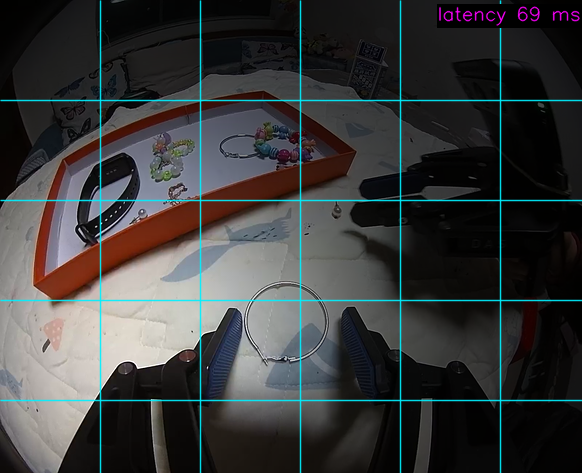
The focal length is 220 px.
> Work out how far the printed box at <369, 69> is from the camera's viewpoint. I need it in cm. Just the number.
32.1
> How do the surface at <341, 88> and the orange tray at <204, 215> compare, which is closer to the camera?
orange tray at <204, 215>
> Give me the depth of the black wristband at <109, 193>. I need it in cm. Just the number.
16.2
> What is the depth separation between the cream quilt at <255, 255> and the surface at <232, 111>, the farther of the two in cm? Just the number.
11.3
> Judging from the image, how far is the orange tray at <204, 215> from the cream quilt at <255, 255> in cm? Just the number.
4.6
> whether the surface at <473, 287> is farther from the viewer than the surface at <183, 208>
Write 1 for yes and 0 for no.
1
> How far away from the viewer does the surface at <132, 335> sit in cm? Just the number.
10.7
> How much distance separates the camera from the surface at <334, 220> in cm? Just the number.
17.6
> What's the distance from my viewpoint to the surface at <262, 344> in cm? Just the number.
11.8
